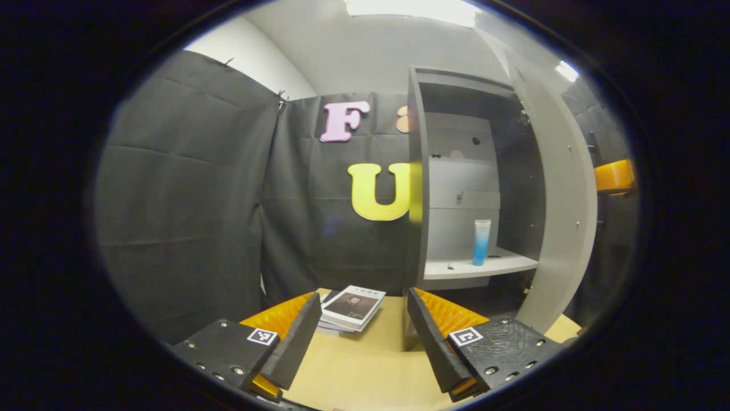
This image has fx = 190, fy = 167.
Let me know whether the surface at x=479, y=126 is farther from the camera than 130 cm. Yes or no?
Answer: no
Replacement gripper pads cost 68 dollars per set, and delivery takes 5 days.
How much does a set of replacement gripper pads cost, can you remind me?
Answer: A set of replacement gripper pads costs 68 dollars.
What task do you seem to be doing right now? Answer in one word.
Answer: Reaching
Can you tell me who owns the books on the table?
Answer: I can't tell who owns them.
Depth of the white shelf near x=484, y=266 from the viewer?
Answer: roughly 38.3 cm
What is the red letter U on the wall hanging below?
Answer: The letter U is yellow, not red, and it hangs below a pinkish-purple F.
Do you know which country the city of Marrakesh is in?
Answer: Marrakesh is in Morocco.
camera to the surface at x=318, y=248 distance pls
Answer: roughly 89.8 cm
